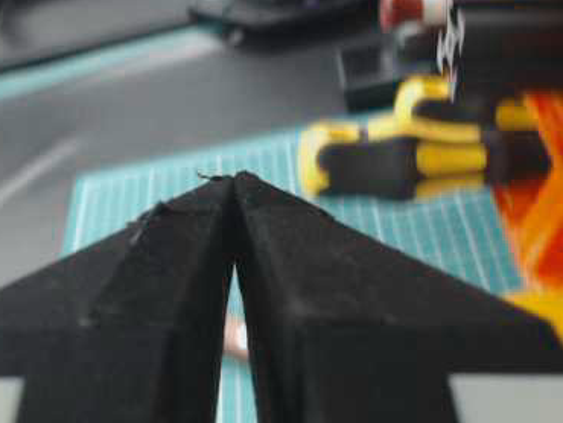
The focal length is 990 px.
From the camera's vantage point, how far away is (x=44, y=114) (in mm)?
732

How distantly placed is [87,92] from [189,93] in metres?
0.088

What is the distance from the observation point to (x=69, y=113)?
72.5 cm

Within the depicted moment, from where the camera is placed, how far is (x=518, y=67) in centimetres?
21.6

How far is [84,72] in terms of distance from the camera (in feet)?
2.509

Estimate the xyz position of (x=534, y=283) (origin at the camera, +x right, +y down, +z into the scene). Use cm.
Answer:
(7.9, 2.3, 31.8)

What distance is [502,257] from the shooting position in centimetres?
52.4

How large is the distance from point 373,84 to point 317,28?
0.414ft

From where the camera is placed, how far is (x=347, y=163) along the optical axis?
327 mm

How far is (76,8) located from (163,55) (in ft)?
0.478

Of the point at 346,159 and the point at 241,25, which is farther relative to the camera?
the point at 241,25

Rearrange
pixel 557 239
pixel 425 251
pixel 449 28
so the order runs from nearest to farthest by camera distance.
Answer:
pixel 449 28 < pixel 557 239 < pixel 425 251

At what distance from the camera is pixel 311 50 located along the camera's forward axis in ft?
2.352

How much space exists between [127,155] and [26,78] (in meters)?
0.161

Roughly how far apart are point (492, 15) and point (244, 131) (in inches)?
17.79

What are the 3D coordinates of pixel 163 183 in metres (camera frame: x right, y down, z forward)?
(-0.076, -0.018, 0.635)

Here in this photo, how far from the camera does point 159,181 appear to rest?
2.093 ft

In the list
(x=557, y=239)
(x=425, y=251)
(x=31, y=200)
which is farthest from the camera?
(x=31, y=200)

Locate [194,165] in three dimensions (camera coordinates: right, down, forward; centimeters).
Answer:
(-5.7, -3.0, 64.2)

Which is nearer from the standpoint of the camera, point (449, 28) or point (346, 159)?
point (449, 28)

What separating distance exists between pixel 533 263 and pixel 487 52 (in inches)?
4.53

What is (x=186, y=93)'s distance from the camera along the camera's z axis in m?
0.711
